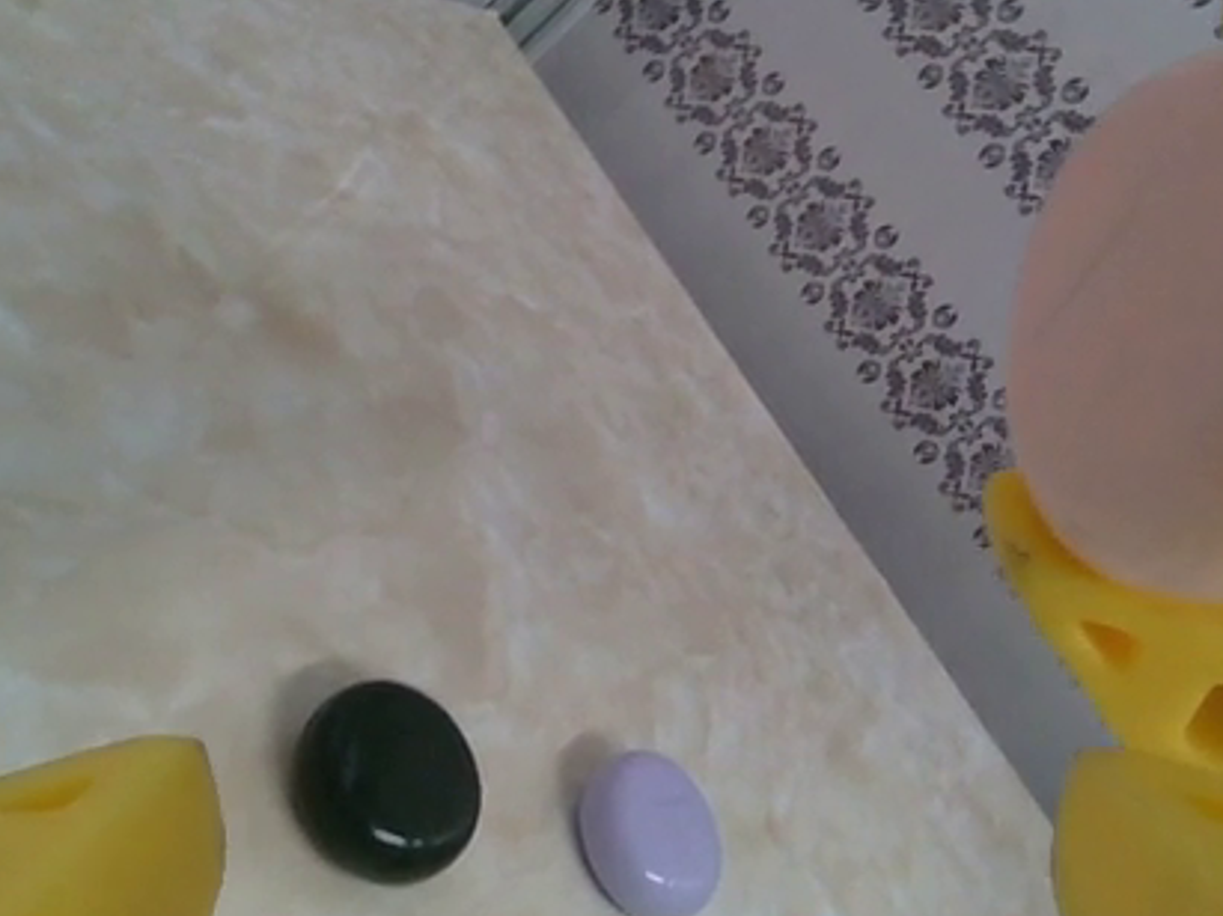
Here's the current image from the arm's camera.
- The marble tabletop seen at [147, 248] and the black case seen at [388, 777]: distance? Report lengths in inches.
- 7.0 in.
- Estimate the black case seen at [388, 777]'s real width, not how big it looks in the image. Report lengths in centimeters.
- 4.8 cm.
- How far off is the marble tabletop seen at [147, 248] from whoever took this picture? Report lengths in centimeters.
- 35.2 cm.
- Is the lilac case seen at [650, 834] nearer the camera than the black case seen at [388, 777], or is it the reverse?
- The black case.
